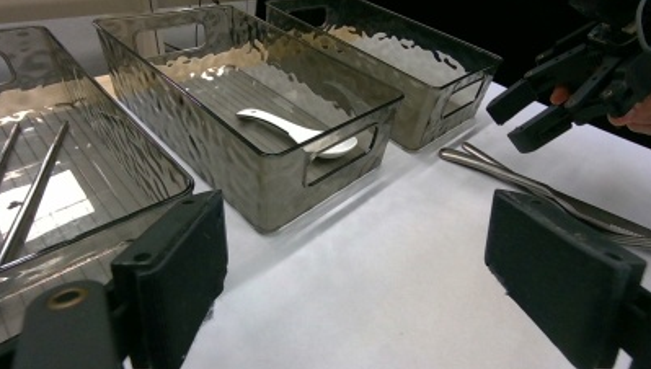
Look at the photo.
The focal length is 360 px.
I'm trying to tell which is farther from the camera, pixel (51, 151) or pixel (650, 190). Pixel (650, 190), I'd say.
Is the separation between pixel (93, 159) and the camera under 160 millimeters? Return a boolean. False
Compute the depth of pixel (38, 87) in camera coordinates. About 333 millimeters.
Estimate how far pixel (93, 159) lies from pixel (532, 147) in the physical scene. Somewhere around 361 millimeters.
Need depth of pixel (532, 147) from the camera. Roughly 279 millimeters.
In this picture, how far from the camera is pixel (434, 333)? Depth: 225 millimeters.
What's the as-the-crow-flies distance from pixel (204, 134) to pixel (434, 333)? Somewhere around 209 millimeters.
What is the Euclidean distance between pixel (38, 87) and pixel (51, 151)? About 82 millimeters apart.
